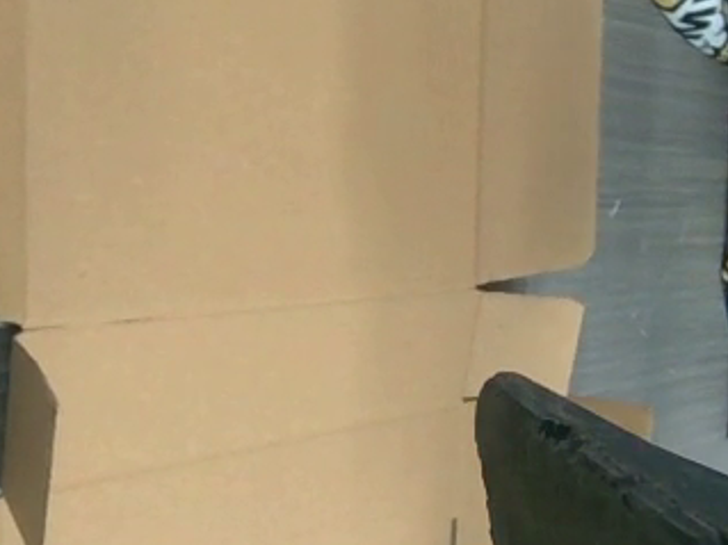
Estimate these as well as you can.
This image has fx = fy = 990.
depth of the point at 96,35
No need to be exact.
0.33 meters.
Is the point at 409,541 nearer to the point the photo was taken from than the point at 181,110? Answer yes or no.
No.
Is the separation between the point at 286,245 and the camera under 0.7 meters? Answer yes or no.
Yes.
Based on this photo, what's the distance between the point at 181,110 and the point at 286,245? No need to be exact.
0.08 meters.
